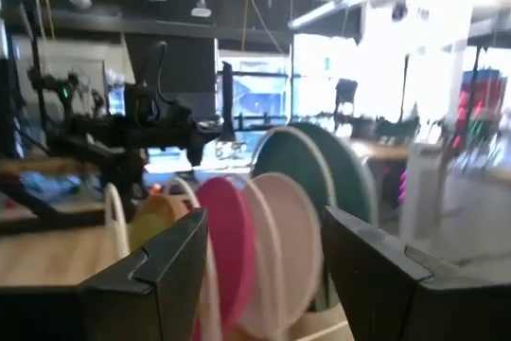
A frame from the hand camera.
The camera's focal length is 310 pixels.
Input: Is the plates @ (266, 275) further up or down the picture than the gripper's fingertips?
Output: Down.
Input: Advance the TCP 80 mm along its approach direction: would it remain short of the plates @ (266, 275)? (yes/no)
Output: Yes.
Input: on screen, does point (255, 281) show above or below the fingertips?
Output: Below.
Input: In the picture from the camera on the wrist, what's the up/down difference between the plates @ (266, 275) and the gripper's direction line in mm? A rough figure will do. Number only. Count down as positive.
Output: 165
